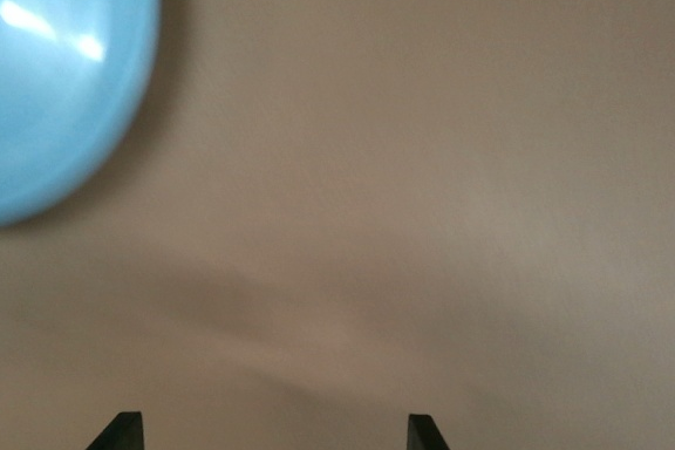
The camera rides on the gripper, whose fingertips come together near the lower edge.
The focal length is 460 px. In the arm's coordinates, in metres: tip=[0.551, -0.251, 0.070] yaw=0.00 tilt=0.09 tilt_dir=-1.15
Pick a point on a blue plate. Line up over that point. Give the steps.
Blue plate: at (19, 99)
Where the gripper would land: (278, 363)
Gap right in the picture ≈ -0.114 m
Gap up in the picture ≈ 0.132 m
Picture right, in the arm's axes = (cos(yaw), sin(yaw)) = (cos(0.00), sin(0.00)) = (1.000, 0.000)
Picture up, in the arm's axes = (-sin(yaw), cos(yaw)) = (0.000, 1.000)
Move = gap right × picture right + gap up × picture up = -0.114 × (1.000, 0.000) + 0.132 × (0.000, 1.000) = (-0.114, 0.132) m
New position = tip + move = (0.551, -0.251) + (-0.114, 0.132) = (0.437, -0.119) m
Distance to move = √((-0.114)² + 0.132²) = 0.174 m
Lined up to begin with (within 0.02 m)? 0.174 ≥ 0.02, so no
